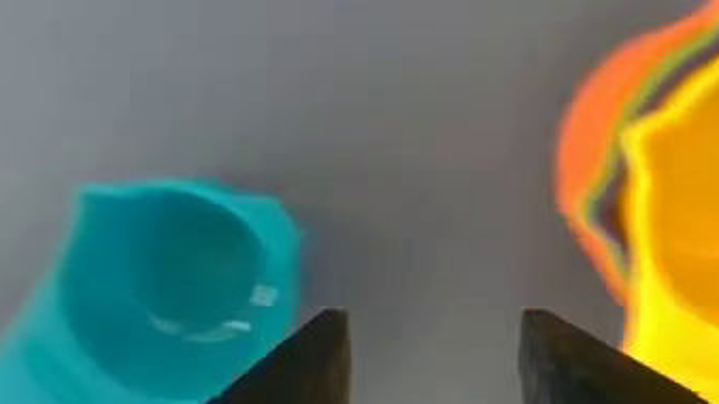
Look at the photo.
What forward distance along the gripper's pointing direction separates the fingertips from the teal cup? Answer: 8.7 cm
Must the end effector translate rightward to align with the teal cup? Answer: no
